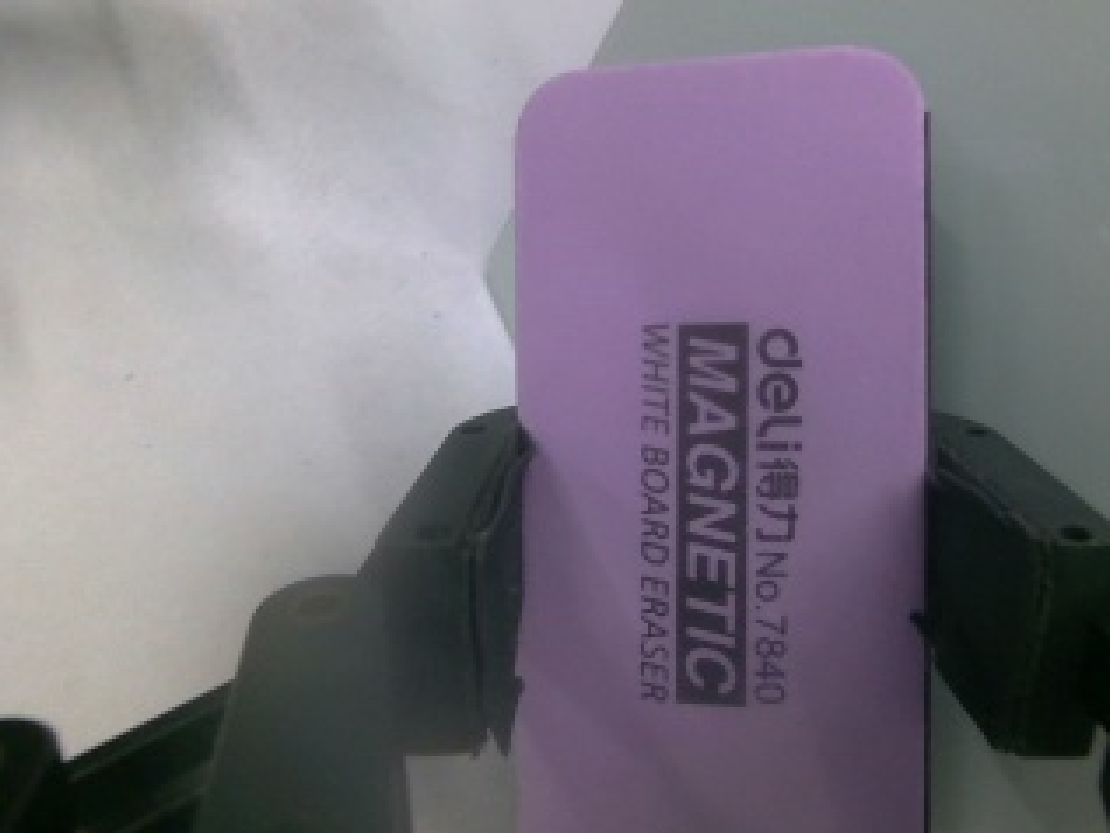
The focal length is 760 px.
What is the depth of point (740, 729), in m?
0.080
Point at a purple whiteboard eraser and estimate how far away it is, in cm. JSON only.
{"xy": [723, 176], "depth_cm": 8.1}
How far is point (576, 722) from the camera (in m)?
0.085
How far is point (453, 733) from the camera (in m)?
0.069
